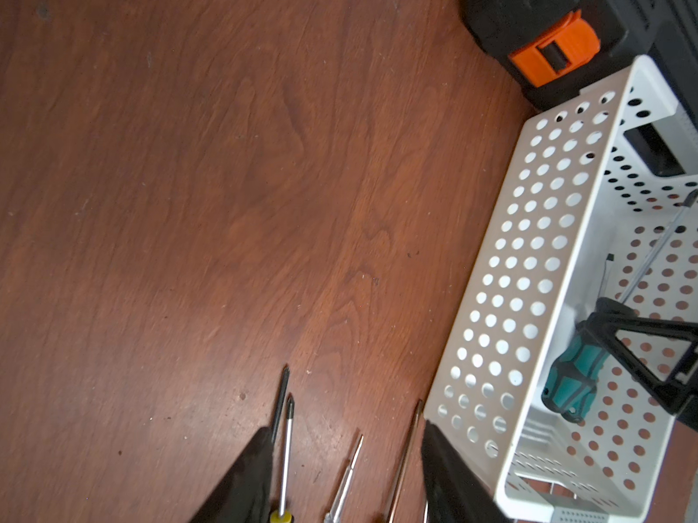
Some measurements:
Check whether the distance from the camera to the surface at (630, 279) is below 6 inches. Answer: No
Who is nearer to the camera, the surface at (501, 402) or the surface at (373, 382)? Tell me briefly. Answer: Should be the surface at (501, 402).
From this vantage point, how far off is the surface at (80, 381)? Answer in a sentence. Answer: The camera is 6.1 inches from the surface at (80, 381).
